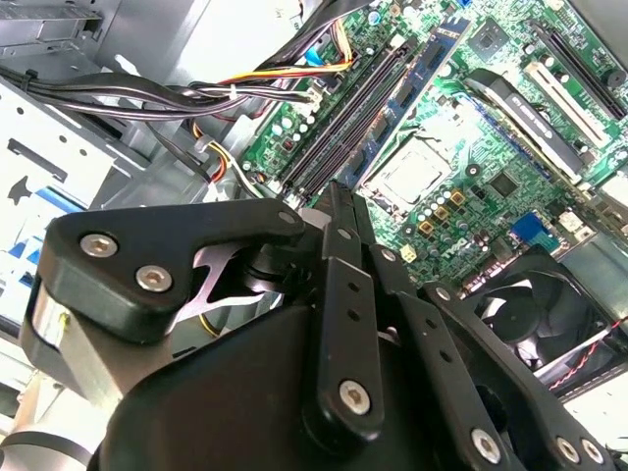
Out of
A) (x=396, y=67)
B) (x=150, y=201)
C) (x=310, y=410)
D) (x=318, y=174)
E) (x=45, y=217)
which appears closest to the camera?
(x=310, y=410)

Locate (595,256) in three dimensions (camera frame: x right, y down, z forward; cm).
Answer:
(21.7, 1.8, 29.5)

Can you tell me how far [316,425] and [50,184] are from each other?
0.189 metres

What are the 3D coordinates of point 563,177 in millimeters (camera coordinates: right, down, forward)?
(163, -36, 250)

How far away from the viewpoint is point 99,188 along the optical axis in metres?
0.188

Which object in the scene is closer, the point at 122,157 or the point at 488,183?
the point at 122,157

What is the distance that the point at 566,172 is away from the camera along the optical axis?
9.71 inches

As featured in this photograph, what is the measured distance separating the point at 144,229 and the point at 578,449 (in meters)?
0.100

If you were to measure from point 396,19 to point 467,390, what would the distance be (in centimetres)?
26.9

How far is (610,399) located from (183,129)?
1.140ft

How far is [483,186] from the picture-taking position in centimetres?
33.2

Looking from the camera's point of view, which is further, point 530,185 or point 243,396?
point 530,185

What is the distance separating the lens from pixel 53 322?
0.244 ft

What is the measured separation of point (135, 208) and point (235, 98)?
0.624 ft

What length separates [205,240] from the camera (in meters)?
0.088

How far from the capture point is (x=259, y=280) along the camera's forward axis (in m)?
0.112

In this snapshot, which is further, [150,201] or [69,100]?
[150,201]

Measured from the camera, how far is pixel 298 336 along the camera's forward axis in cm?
8.0

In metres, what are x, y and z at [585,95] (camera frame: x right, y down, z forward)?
(0.204, -0.103, 0.287)

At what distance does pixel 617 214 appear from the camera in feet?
0.895

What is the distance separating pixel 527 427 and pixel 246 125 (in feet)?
0.953

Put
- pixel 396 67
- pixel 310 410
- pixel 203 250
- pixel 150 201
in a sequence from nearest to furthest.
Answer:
pixel 310 410 < pixel 203 250 < pixel 150 201 < pixel 396 67

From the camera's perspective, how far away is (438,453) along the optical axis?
66mm
